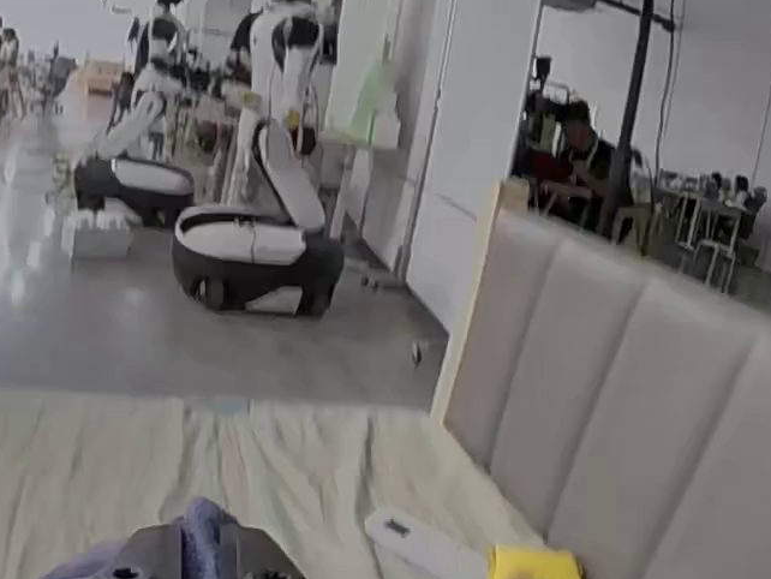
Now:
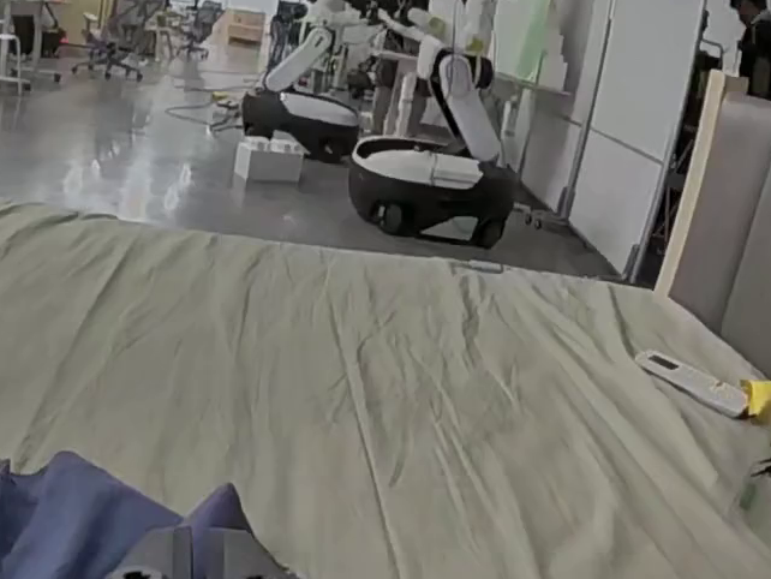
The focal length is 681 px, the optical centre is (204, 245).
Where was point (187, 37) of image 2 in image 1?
[41, 92]
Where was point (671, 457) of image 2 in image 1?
out of view
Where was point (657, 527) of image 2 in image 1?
out of view
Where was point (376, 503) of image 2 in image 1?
out of view
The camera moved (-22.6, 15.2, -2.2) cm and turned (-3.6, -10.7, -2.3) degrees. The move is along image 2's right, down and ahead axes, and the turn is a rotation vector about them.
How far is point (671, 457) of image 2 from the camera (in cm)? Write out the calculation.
In image 1: out of view, so can't triangulate
Estimated depth ≈ 52.7 cm
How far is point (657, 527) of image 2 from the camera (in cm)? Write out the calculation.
In image 1: out of view, so can't triangulate
Estimated depth ≈ 43.5 cm
